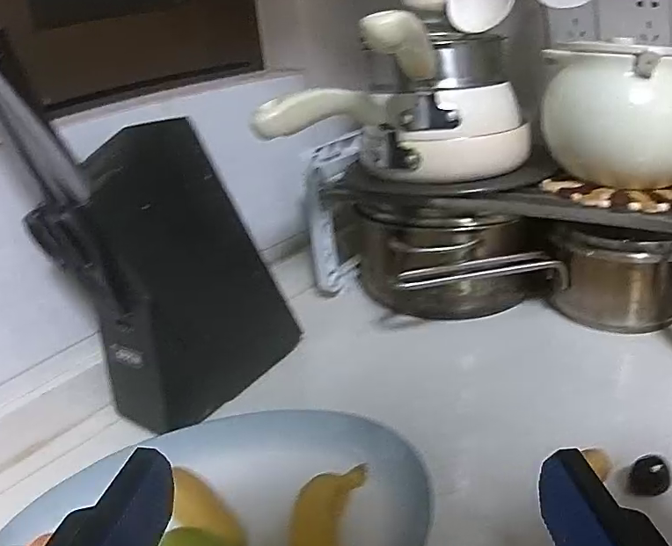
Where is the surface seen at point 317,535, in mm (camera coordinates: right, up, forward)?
(-11, -141, 266)

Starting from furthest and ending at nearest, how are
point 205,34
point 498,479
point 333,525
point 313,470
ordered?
point 205,34 → point 313,470 → point 498,479 → point 333,525

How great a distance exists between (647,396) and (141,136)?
1.420 feet

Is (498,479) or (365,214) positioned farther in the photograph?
(365,214)

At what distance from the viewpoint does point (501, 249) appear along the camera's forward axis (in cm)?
48.8

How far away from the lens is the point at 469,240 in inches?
18.88

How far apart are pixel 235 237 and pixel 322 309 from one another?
7.25 inches

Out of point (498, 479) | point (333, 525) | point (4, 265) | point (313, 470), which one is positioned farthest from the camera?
point (4, 265)

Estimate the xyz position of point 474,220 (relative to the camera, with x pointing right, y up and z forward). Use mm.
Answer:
(125, 49, 477)

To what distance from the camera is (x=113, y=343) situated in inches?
15.86

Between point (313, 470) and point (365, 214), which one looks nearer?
point (313, 470)

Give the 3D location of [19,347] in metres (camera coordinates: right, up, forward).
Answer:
(-0.268, -0.059, 0.398)

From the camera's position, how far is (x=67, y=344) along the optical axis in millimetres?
432

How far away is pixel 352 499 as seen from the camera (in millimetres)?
313

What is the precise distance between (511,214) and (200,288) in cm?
28.0

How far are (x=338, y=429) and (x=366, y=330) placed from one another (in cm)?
17.8

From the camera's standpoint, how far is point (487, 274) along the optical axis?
0.45 meters

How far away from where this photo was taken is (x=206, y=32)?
559mm

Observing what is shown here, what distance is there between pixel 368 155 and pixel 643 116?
26.0 centimetres

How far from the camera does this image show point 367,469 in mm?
330

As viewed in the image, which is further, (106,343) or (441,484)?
(106,343)

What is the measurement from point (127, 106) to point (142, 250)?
0.19 meters

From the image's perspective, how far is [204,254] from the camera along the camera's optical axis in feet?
1.30
